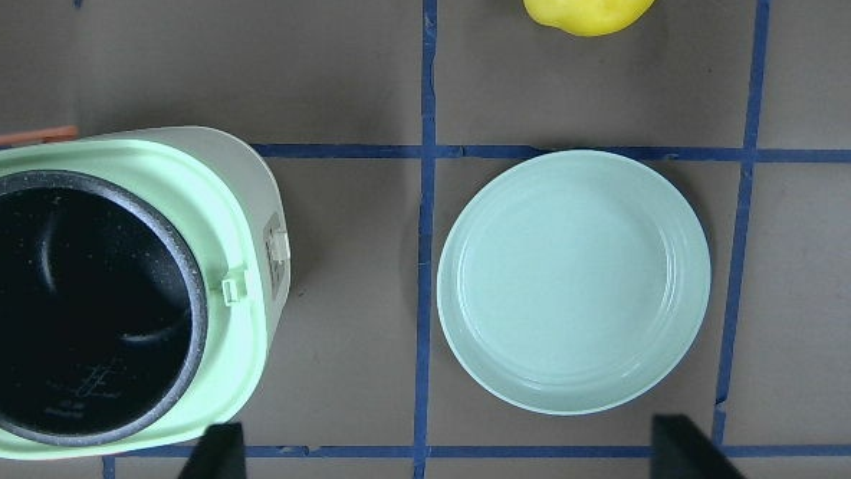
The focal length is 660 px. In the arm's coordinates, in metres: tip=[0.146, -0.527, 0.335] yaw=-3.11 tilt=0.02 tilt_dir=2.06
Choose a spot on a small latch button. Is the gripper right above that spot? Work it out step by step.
Small latch button: at (278, 256)
Going straight down, the gripper lands at: (407, 217)
Offset right in the picture ≈ -0.079 m
Offset up in the picture ≈ -0.006 m
Picture right, in the arm's axes = (cos(yaw), sin(yaw)) = (cos(-3.11), sin(-3.11)) = (-1.000, -0.032)
Picture up, in the arm's axes = (-sin(yaw), cos(yaw)) = (0.032, -1.000)
Move = offset right · picture right + offset up · picture up = -0.079 · (-1.000, -0.032) + (-0.006) · (0.032, -1.000) = (0.079, 0.009) m
New position = tip + move = (0.146, -0.527) + (0.079, 0.009) = (0.225, -0.518) m
Distance to move = √(0.079² + 0.009²) = 0.080 m
Lined up (within 0.02 m)? 0.080 ≥ 0.02, so no
